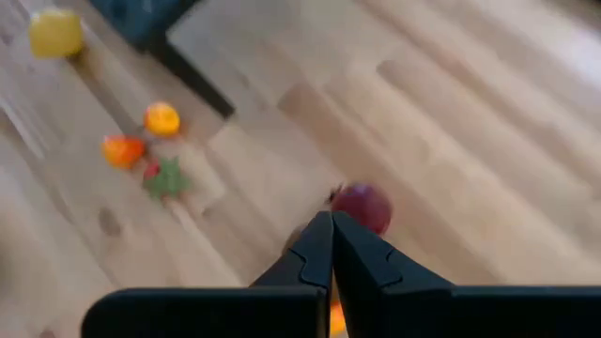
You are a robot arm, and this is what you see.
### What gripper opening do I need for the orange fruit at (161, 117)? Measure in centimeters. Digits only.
3.1

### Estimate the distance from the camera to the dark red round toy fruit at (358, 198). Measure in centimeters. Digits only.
23.3

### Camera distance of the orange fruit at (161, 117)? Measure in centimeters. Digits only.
28.5

